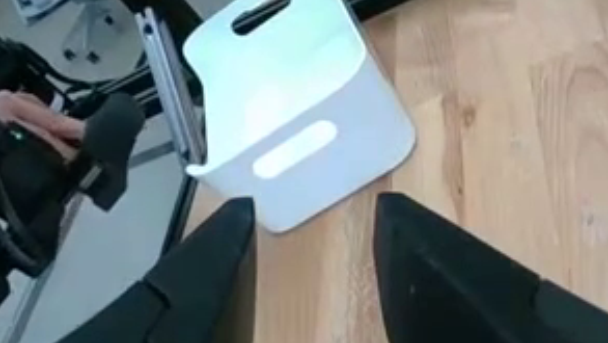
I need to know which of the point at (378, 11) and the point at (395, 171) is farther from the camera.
point at (378, 11)
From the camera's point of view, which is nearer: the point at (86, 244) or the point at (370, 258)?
point at (370, 258)
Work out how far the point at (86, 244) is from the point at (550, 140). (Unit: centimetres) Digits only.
221.7
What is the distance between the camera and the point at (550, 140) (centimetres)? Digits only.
38.4
